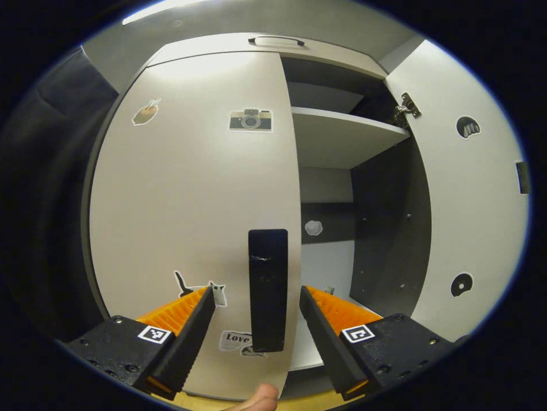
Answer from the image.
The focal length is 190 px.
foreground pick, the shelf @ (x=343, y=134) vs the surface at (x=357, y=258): the shelf @ (x=343, y=134)
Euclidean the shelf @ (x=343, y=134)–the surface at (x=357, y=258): 0.374 m
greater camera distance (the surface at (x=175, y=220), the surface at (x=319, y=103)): the surface at (x=319, y=103)
